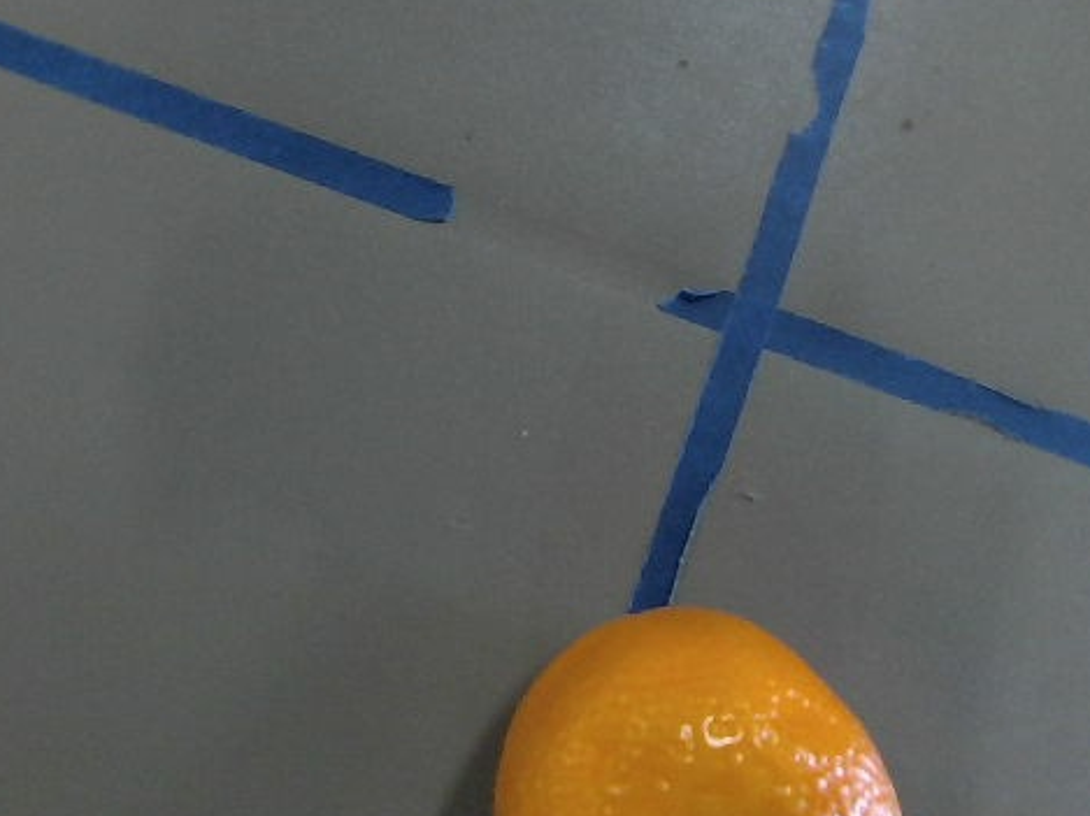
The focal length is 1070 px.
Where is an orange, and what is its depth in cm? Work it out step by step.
Position in the image: (677, 714)
Endpoints: (514, 716), (854, 716)
Size in pixels = 854 - 514 = 340 px
Real size ≈ 6.4 cm
Distance from the camera = focal length * real size / size in pixels = 1070 * 6.4 / 340 = 20.1 cm
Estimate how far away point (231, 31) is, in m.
0.245
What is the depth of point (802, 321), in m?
0.245
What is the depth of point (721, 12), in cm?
25.4
